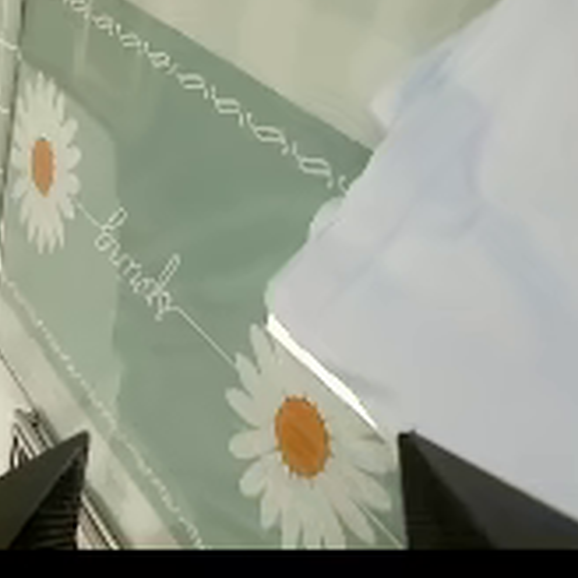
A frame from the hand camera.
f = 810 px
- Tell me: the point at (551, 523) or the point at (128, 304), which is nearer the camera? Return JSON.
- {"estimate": "point at (551, 523)"}
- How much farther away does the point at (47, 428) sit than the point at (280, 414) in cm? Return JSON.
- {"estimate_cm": 25.4}
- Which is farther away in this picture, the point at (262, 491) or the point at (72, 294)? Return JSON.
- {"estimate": "point at (72, 294)"}
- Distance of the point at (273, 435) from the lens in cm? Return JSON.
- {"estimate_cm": 39.6}
